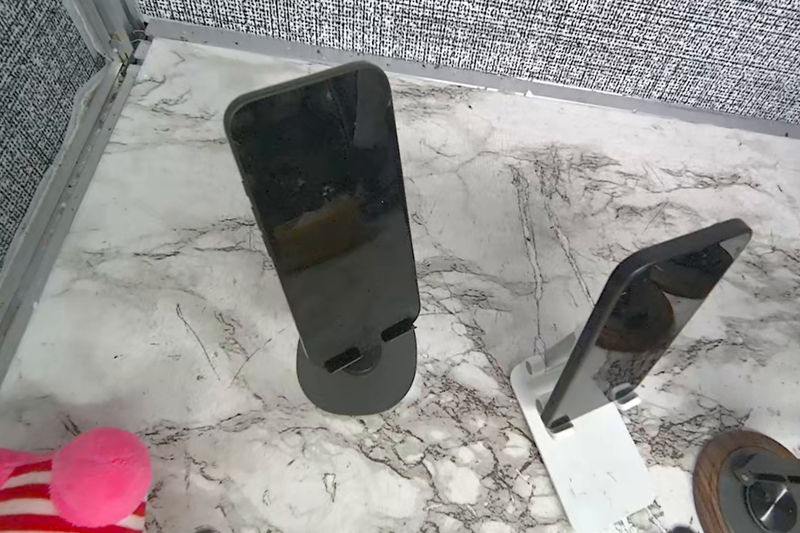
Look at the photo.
After a quarter turn clockwise of the image, which of the phone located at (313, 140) or the pink striped plush toy lies closer to the left edge?
the pink striped plush toy

In pixel coordinates, is x of the pink striped plush toy minus x of the phone positive or negative?
negative

After turning the image a quarter turn counterclockwise, would the phone sit below or above the pink striped plush toy?
above

Sweeping upward from the bottom border of the picture, would the phone be reached after the pink striped plush toy?
yes

